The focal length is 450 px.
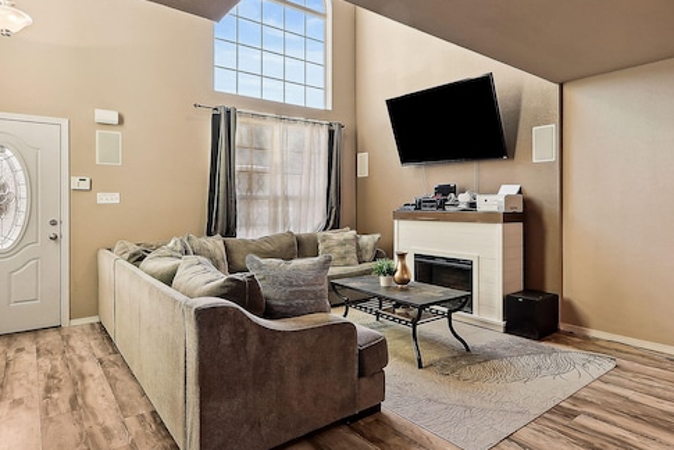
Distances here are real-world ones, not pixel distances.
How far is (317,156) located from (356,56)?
1684mm

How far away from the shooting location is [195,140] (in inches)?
203

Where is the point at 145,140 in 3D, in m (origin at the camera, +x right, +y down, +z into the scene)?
(-2.02, -0.90, 4.85)

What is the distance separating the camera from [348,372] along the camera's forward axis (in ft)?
8.19

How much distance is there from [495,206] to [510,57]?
147cm

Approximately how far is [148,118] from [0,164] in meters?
1.34

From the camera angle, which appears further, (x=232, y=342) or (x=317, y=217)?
(x=317, y=217)

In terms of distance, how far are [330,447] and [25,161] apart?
151 inches

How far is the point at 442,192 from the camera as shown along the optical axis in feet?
16.3

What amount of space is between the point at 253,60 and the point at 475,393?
4664mm

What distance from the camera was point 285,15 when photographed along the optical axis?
595 centimetres

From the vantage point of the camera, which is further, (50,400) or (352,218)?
(352,218)

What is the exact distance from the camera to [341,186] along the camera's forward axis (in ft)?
20.8

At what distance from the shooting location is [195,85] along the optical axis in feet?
16.8

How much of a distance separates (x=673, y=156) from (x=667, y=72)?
2.17ft

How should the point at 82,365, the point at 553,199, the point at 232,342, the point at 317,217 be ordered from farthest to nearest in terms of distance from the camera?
the point at 317,217 → the point at 553,199 → the point at 82,365 → the point at 232,342

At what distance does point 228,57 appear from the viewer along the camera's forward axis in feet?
18.0

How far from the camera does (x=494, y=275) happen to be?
415cm

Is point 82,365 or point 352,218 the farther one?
point 352,218

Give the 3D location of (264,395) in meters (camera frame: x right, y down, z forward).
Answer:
(-0.34, 0.80, 2.20)

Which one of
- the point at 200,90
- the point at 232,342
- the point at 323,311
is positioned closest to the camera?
the point at 232,342

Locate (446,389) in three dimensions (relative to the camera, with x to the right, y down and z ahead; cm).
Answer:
(71, 105, 291)

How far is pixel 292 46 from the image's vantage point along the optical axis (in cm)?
601
